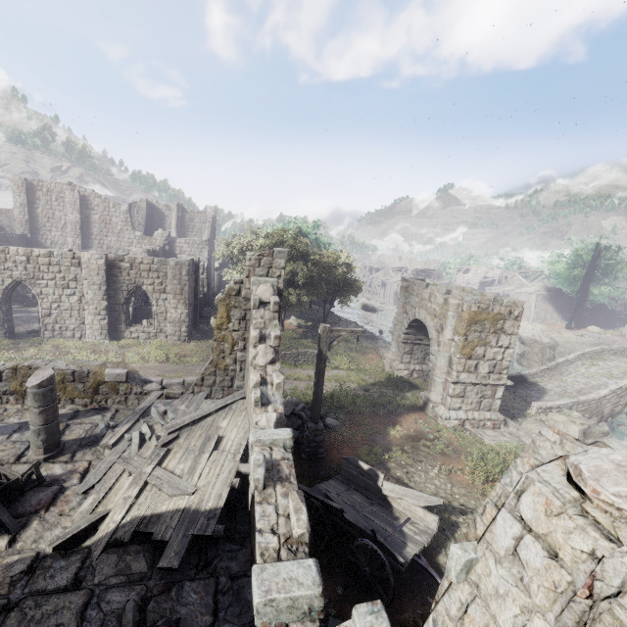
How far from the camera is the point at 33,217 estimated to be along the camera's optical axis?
35.2 m

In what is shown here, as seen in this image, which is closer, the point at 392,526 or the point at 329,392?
the point at 392,526

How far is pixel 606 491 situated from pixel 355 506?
7.47 metres

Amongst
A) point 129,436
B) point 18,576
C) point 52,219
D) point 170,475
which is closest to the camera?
point 18,576

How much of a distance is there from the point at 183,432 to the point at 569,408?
20462mm

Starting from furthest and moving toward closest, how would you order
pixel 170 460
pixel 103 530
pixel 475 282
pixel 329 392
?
pixel 475 282 → pixel 329 392 → pixel 170 460 → pixel 103 530

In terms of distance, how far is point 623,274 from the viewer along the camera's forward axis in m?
40.8

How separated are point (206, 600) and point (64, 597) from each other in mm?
2258

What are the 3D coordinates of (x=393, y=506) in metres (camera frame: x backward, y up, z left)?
(-8.10, -4.97, -2.06)

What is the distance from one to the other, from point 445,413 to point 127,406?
507 inches

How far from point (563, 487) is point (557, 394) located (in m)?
22.9

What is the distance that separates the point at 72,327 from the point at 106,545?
63.6ft

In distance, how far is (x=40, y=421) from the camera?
25.3ft

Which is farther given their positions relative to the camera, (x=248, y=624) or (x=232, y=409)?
(x=232, y=409)

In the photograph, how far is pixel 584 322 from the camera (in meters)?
49.1

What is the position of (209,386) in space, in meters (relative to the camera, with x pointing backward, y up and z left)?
(-11.09, -2.58, 3.69)

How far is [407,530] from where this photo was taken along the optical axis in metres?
7.30

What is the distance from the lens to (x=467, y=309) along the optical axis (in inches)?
525

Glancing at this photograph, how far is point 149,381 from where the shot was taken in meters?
11.1

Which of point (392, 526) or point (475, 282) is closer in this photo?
point (392, 526)

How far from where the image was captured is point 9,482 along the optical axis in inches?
259

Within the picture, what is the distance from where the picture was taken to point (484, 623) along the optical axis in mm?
1886

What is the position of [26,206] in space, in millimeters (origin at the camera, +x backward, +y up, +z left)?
(-34562, 11827, 31592)
